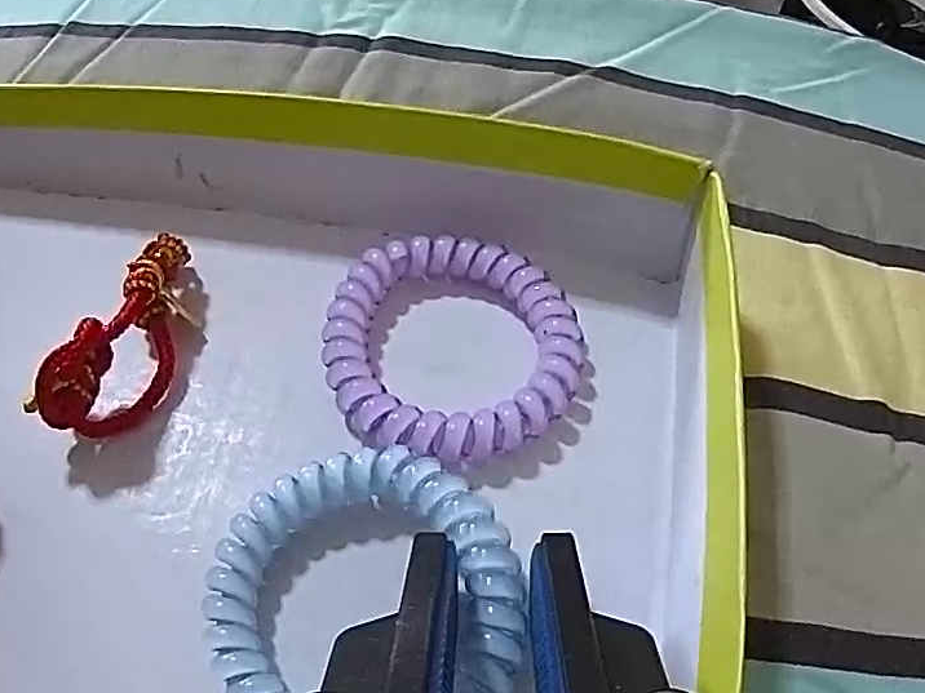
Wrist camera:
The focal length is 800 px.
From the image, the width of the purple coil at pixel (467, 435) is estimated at 5.1 centimeters.
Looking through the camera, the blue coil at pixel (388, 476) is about 13.5 centimeters away.
